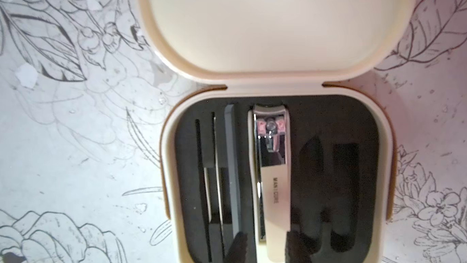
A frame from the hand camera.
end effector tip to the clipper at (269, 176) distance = 2.7 centimetres
